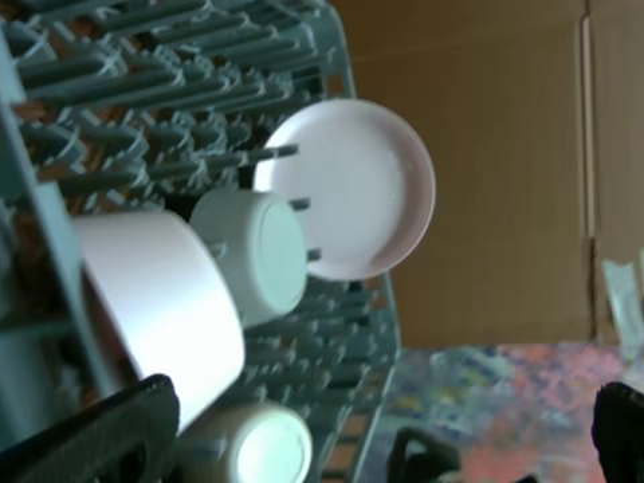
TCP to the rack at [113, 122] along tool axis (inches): 9.1
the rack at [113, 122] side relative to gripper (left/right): left
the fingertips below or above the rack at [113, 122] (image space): below
